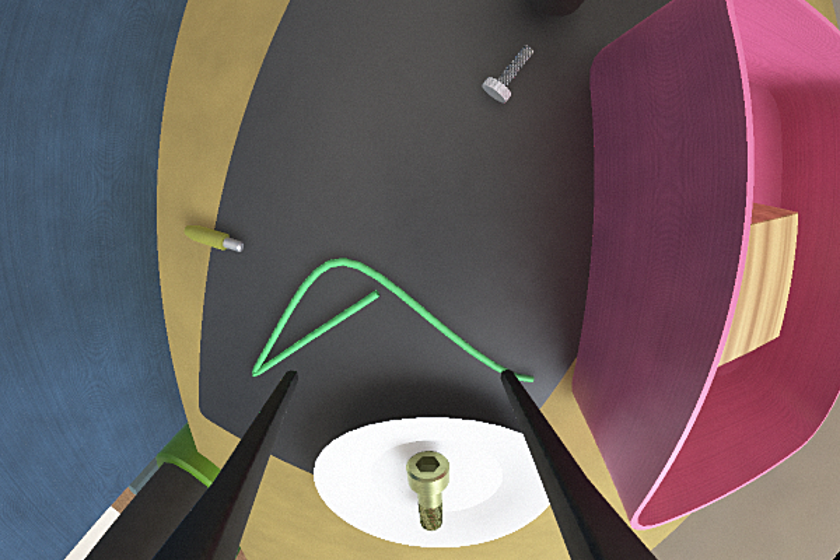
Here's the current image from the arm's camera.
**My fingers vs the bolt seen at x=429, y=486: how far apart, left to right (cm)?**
right 1.5

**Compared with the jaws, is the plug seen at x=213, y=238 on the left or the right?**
left

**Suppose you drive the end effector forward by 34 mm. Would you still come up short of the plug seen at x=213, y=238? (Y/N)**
Y

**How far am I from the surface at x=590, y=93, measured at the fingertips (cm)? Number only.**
14.0

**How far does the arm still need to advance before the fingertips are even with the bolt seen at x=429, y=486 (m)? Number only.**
0.030

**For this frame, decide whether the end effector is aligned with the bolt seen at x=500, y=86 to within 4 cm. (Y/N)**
N

